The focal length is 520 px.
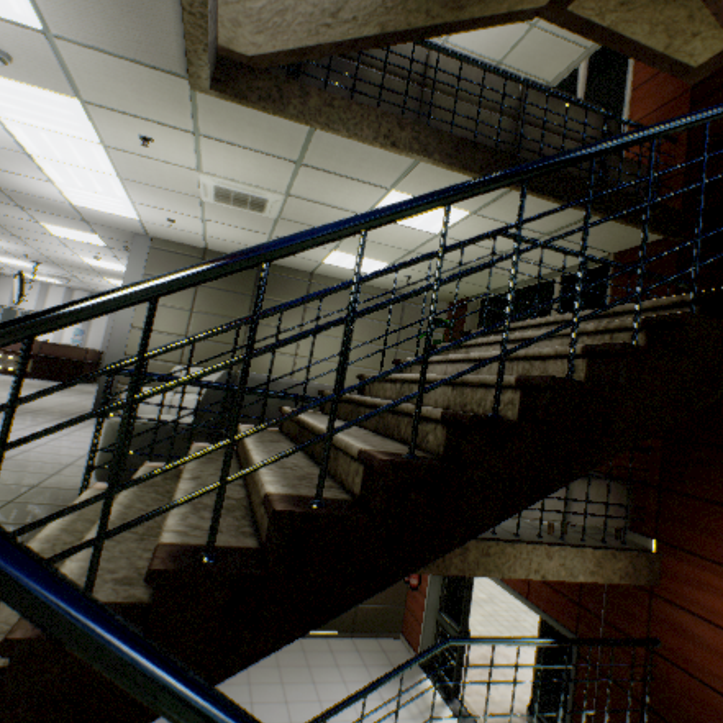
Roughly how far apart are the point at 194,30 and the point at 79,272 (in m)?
14.4

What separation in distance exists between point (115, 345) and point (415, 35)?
7356 millimetres

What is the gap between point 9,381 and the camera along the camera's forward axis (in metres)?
14.7

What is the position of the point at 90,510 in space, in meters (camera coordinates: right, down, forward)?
(-1.53, 0.83, 3.20)

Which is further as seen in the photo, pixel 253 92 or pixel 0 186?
pixel 0 186

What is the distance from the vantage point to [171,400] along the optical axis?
351 inches

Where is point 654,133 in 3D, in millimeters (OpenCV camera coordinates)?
(1226, -954, 2036)

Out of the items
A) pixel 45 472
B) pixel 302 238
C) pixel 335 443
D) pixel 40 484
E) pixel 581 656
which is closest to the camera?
pixel 302 238

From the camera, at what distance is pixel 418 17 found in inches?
165

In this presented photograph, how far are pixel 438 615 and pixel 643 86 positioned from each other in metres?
9.00

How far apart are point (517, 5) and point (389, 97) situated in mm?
1436

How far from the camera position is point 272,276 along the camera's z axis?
33.5 ft

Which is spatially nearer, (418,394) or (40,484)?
(418,394)

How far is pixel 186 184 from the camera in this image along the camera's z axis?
6.57m

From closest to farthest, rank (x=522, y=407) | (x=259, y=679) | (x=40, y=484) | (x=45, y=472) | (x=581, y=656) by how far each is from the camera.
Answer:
(x=522, y=407) < (x=40, y=484) < (x=45, y=472) < (x=581, y=656) < (x=259, y=679)

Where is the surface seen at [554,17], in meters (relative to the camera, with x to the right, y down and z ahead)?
(1.94, -3.46, 4.88)

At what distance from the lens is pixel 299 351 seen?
10.3 m

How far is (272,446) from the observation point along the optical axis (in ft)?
9.87

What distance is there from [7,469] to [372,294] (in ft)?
23.6

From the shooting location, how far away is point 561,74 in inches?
320

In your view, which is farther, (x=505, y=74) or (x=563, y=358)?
(x=505, y=74)

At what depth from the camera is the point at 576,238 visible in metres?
6.01

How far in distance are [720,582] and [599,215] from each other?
3.50m
